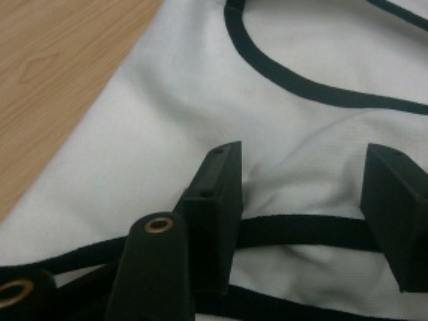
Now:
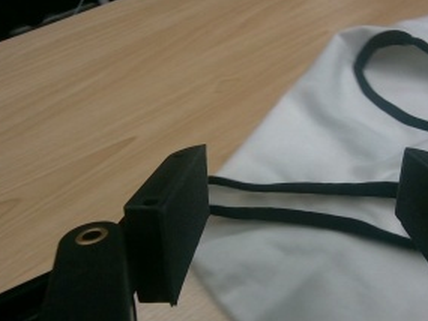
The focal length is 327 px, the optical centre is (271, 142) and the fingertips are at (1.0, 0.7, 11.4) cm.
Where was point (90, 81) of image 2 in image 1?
out of view
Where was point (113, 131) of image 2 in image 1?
out of view
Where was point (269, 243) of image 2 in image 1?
out of view
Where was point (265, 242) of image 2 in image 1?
out of view
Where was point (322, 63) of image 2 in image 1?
[166, 14]
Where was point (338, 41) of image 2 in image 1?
out of view
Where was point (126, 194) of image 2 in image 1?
out of view
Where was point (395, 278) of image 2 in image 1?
out of view
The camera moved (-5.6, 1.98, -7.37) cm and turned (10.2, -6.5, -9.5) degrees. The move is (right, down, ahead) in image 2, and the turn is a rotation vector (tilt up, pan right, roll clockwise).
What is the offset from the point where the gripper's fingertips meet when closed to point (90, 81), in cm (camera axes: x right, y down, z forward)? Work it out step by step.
Same point in image 1: out of view, so can't triangulate
Depth: about 25.3 cm
Right of the camera = (x - centre x) * depth / focal length = (90 - 271) * 25.3 / 327 = -14.0 cm
Down from the camera = (y - centre y) * depth / focal length = (81 - 142) * 25.3 / 327 = -4.7 cm
From the fingertips = (right, down, depth) - fingertips = (-14.0, -4.7, 25.3) - (1.0, 0.7, 11.4) = (-15.0, -5.4, 13.9) cm
Between the fingers? no
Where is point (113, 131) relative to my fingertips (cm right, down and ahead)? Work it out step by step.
Same point in image 1: out of view, so can't triangulate
Depth: about 21.8 cm
Right of the camera = (x - centre x) * depth / focal length = (113 - 271) * 21.8 / 327 = -10.5 cm
Down from the camera = (y - centre y) * depth / focal length = (131 - 142) * 21.8 / 327 = -0.7 cm
From the fingertips = (right, down, depth) - fingertips = (-10.5, -0.7, 21.8) - (1.0, 0.7, 11.4) = (-11.5, -1.4, 10.4) cm
Between the fingers? no
